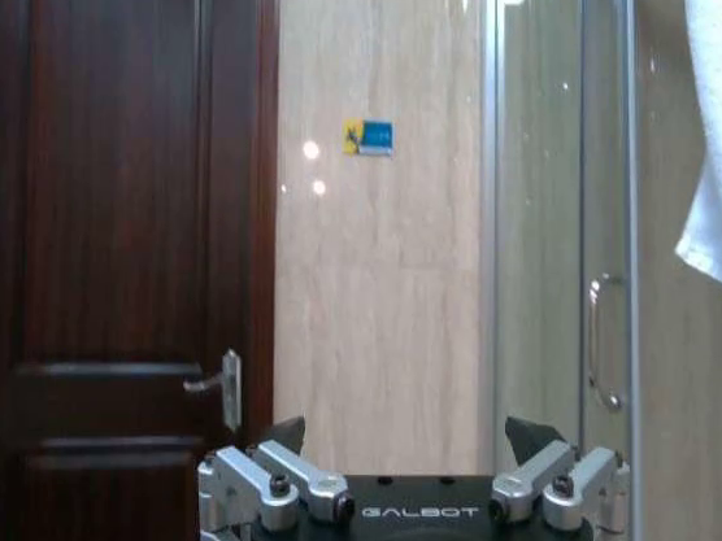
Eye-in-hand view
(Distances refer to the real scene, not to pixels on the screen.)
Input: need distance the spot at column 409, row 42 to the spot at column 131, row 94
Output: Roughly 705 mm.
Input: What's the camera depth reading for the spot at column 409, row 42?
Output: Roughly 1068 mm.
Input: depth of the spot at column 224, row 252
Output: Roughly 1093 mm.
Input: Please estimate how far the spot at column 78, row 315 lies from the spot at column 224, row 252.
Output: Roughly 366 mm.
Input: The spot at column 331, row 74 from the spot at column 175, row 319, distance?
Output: Roughly 601 mm.
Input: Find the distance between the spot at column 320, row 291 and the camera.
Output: Roughly 1016 mm.
